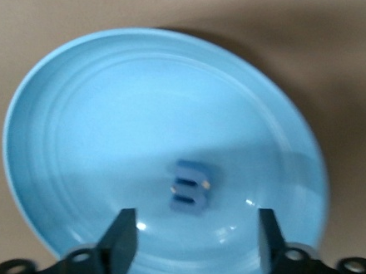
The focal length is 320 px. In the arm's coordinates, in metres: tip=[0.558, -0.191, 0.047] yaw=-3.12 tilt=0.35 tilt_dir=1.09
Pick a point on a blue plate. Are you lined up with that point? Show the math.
Blue plate: pixel (99, 108)
Spot straight below the gripper: (211, 176)
Offset right in the image ≈ -0.070 m
Offset up in the image ≈ 0.042 m
Image right, in the arm's axes = (cos(yaw), sin(yaw)) = (cos(-3.12), sin(-3.12)) = (-1.000, -0.022)
Image up, in the arm's axes = (-sin(yaw), cos(yaw)) = (0.022, -1.000)
Move = offset right × image right + offset up × image up = -0.070 × (-1.000, -0.022) + 0.042 × (0.022, -1.000) = (0.071, -0.040) m
Goal = tip + move = (0.558, -0.191) + (0.071, -0.040) = (0.629, -0.231) m
Distance to move = √(0.071² + (-0.040)²) = 0.081 m
Lined up (within 0.02 m)? 0.081 ≥ 0.02, so no
